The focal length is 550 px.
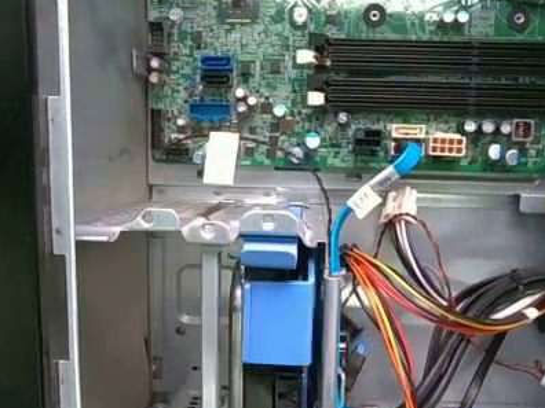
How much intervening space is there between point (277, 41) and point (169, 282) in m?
0.151

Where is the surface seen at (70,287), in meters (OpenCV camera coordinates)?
(-0.059, 0.025, 0.158)

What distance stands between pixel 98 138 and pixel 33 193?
96 millimetres

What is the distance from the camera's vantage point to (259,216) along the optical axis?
0.528 feet

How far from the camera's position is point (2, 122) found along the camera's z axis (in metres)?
0.149

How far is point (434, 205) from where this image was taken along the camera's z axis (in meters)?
0.307

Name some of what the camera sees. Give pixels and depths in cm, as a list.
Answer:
- disk (282,312): 16.4 cm

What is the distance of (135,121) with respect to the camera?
0.954 ft

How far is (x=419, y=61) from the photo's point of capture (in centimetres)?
28.6

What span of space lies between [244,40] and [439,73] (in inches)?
4.13

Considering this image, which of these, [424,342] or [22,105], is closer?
[22,105]

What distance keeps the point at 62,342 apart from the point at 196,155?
151mm

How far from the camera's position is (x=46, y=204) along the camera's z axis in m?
0.155

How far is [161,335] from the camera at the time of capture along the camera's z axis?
1.073ft

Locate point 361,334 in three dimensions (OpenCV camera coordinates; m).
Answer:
(0.053, 0.078, 0.319)

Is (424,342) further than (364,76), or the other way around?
(424,342)

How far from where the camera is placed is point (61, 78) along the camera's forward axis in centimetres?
15.3
